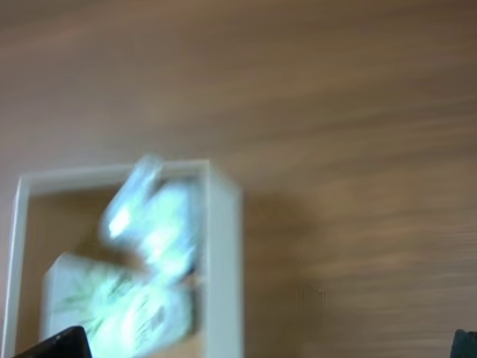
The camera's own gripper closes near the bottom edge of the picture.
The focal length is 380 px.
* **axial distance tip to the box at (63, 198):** 11.1 in.
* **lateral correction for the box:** Left.
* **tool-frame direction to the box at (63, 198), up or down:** Down.
